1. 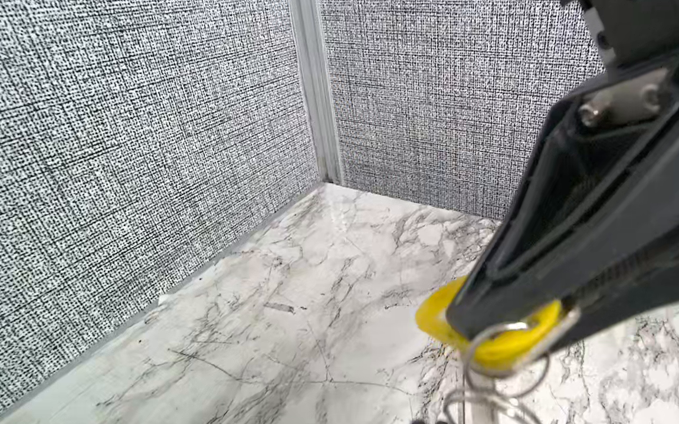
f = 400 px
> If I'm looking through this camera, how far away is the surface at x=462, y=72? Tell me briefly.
I'd estimate 60.3 cm.
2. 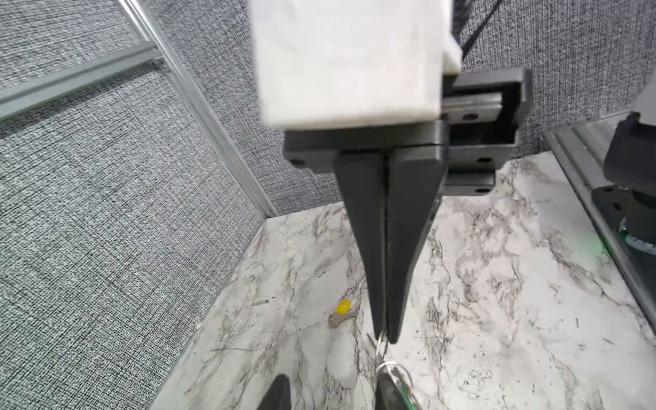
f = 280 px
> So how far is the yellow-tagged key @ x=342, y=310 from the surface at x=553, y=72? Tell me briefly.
I get 55.7 cm.
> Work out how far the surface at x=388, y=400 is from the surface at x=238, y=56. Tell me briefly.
Looks like 72.9 cm.
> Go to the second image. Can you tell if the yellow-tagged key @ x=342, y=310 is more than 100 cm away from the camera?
No
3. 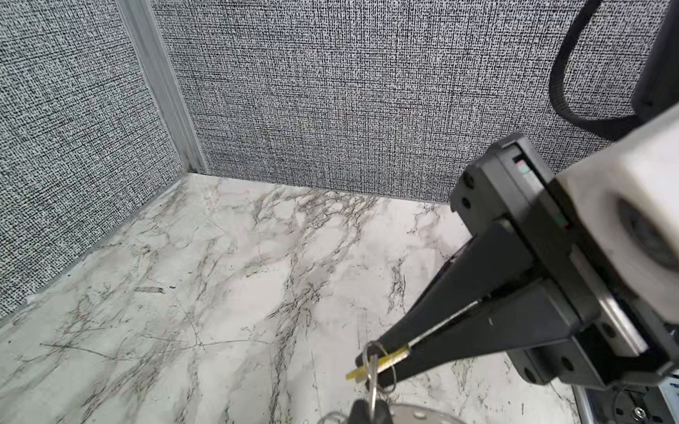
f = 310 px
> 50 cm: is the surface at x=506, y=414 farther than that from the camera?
No
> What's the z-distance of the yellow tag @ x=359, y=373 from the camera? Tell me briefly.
12.6 cm, roughly.
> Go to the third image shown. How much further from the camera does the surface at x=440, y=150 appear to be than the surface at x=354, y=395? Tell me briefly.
About 28.2 cm.
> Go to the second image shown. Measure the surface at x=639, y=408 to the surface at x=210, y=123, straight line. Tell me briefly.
Around 87.3 cm, point to point.
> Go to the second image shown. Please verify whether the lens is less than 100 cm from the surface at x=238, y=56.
Yes
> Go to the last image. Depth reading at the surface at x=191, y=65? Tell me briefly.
Depth: 66.4 cm.
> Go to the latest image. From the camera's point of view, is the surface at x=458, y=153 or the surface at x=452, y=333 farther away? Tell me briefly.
The surface at x=458, y=153, by depth.
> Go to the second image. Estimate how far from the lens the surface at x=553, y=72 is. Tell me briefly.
Estimated at 53.5 cm.
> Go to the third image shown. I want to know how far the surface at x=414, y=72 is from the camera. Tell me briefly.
54.9 cm.
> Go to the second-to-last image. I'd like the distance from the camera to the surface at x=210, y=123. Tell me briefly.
About 76.6 cm from the camera.
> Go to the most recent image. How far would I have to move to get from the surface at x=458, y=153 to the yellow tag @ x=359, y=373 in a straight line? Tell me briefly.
About 55.0 cm, straight-line.
